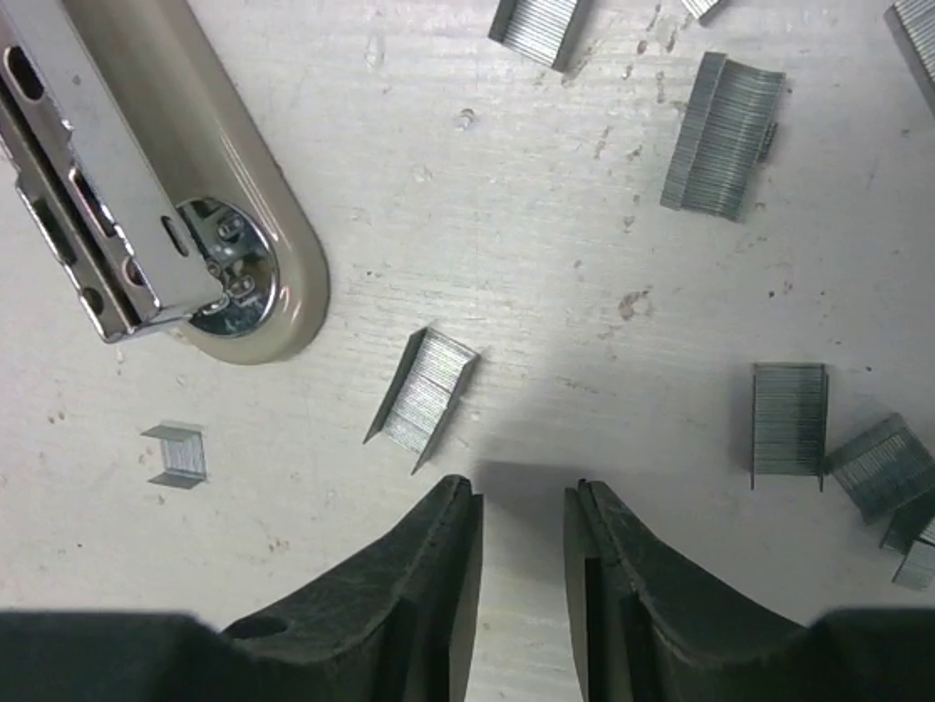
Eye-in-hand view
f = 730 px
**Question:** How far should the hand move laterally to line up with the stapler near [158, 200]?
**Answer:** 6 cm left.

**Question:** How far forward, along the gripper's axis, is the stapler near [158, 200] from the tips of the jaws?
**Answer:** 3 cm.

